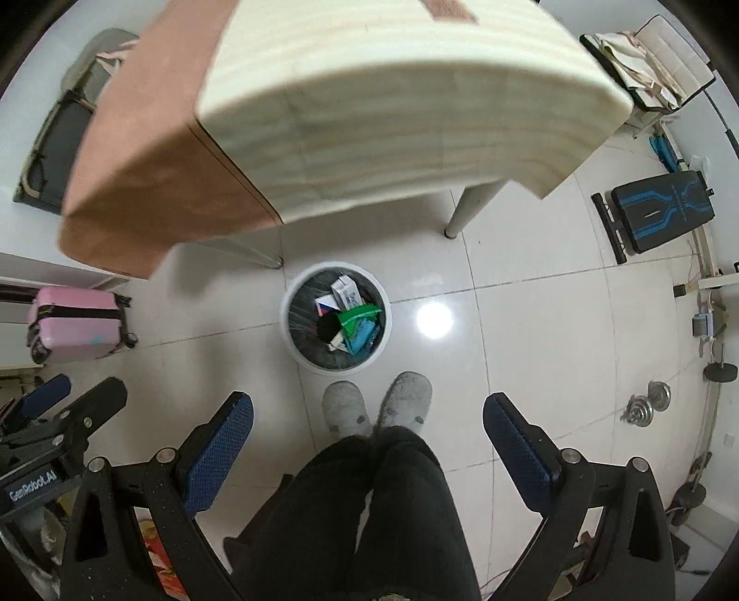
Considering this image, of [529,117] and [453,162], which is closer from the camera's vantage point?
[529,117]

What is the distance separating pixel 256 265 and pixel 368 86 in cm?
78.8

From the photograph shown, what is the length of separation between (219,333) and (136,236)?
62.2cm

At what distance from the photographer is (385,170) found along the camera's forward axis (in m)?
0.325

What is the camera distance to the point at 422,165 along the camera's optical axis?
323mm

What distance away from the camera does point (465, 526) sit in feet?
2.606

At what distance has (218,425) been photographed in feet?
0.270

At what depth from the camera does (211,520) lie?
2.815 ft

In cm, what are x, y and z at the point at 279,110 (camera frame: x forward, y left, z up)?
(19.0, 7.5, 17.5)

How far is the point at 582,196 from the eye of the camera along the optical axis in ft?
2.684

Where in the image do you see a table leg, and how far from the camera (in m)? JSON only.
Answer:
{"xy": [467, 213], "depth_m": 0.627}

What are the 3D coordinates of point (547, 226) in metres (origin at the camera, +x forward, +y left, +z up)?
(0.820, -0.630, 0.309)

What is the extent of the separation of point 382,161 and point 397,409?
647 mm

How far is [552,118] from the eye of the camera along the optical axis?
21.3 centimetres

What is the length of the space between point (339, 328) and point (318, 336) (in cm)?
5.7

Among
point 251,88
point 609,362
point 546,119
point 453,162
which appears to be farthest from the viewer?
point 609,362

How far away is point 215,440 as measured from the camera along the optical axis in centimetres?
7.7

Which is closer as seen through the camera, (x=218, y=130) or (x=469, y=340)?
(x=218, y=130)
